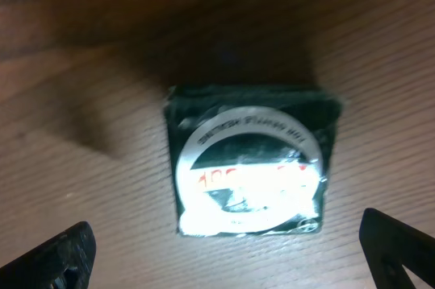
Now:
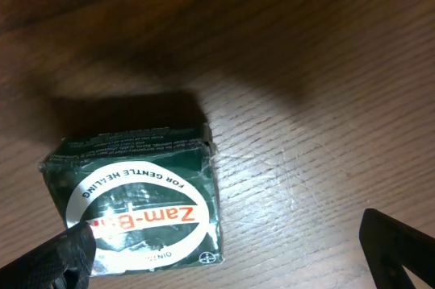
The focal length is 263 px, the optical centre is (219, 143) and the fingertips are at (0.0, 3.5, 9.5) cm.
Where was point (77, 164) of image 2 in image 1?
[206, 103]
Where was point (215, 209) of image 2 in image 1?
[327, 171]
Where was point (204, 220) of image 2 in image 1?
[313, 182]
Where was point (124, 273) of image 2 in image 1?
[217, 235]
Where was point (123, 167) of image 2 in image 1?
[247, 113]
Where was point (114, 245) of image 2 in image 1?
[214, 201]
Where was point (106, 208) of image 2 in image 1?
[217, 159]
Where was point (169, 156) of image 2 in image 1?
[299, 104]
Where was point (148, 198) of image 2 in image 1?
[260, 151]
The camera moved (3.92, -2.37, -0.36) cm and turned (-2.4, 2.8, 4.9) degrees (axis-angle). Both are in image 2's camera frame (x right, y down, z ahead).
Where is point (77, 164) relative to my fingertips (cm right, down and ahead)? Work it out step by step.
Same point in image 1: (206, 103)
Lens distortion: small
With the camera's turn undone = (206, 103) rotated by (2.4, -2.8, -4.9) degrees = (189, 93)
Shift in x = 189 - 77 = 112 px
Pixels from centre = 189 - 219 = -30 px
Depth = (focal length * move right - pixels from centre * move ahead) / shift = (263 * 3.92 - (-30) * (-0.36)) / 112 = (1030.96 - 10.8) / 112 = 1020.16 / 112 = 9.1 cm
Right of the camera = (x - centre x) * depth / focal length = (77 - 219) * 9.1 / 263 = -4.9 cm
Down from the camera = (y - centre y) * depth / focal length = (164 - 143) * 9.1 / 263 = 0.7 cm
Offset = (right, down, depth) - fingertips = (-4.9, 0.7, 9.1) - (0.0, 3.5, 9.5) = (-4.9, -2.8, -0.4) cm
Would the fingertips close on that exact spot? no
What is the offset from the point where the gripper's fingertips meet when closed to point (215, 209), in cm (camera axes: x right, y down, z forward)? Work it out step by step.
Same point in image 1: (327, 171)
Lens distortion: small
With the camera's turn undone = (327, 171) rotated by (2.4, -2.8, -4.9) degrees = (313, 151)
Shift in x = 313 - 215 = 98 px
Pixels from centre = 313 - 219 = 94 px
Depth = (focal length * move right - pixels from centre * move ahead) / shift = (263 * 3.92 - 94 * (-0.36)) / 98 = (1030.96 - (-33.84)) / 98 = 1064.8 / 98 = 10.9 cm
Right of the camera = (x - centre x) * depth / focal length = (215 - 219) * 10.9 / 263 = -0.2 cm
Down from the camera = (y - centre y) * depth / focal length = (209 - 143) * 10.9 / 263 = 2.7 cm
Offset = (right, down, depth) - fingertips = (-0.2, 2.7, 10.9) - (0.0, 3.5, 9.5) = (-0.2, -0.8, 1.4) cm
Would the fingertips close on that exact spot? no
